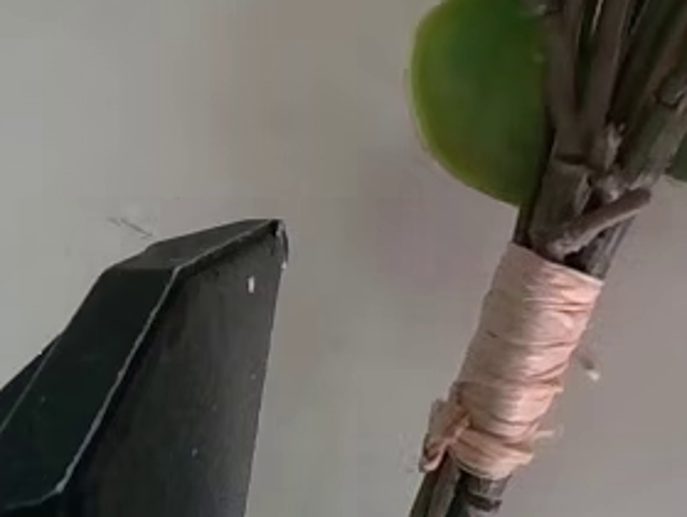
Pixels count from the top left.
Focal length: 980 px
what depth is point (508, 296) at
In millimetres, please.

114 millimetres.

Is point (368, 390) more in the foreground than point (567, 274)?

Nope.

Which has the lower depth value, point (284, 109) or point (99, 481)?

Point (99, 481).

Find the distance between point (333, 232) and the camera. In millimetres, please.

135 millimetres.

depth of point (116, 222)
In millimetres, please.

145 millimetres.

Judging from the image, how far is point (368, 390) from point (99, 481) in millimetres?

71 millimetres.

